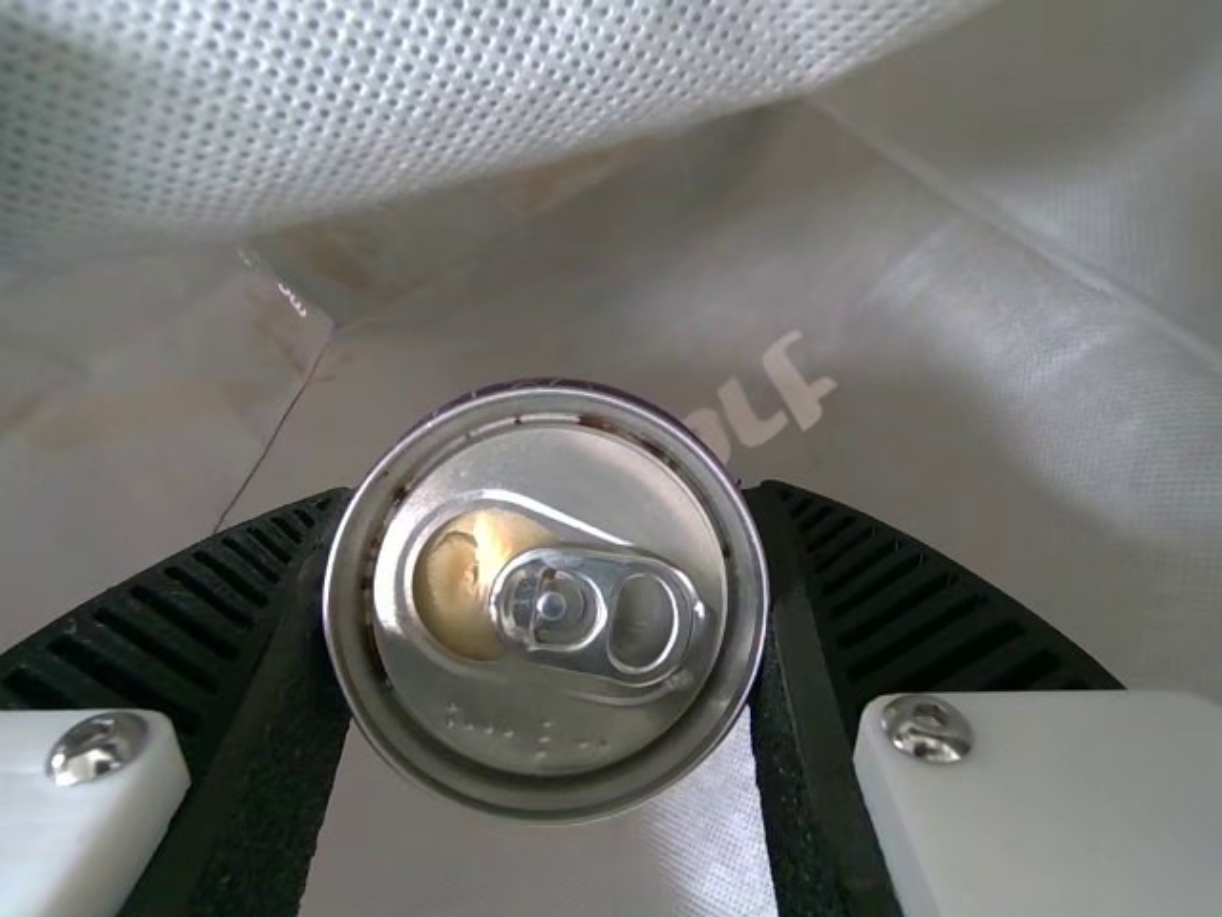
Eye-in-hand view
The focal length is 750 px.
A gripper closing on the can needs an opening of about 5.5 centimeters.
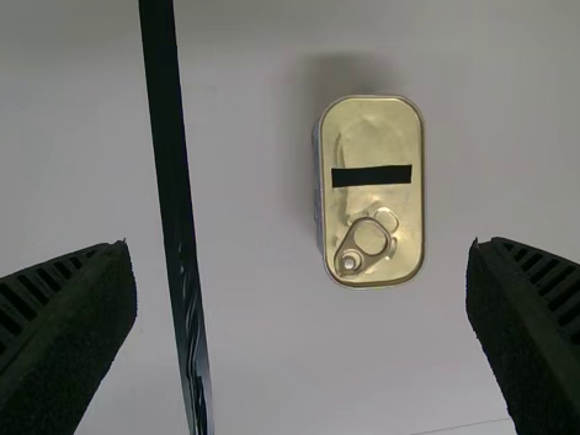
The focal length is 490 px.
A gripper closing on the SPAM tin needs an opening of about 5.8 centimeters.
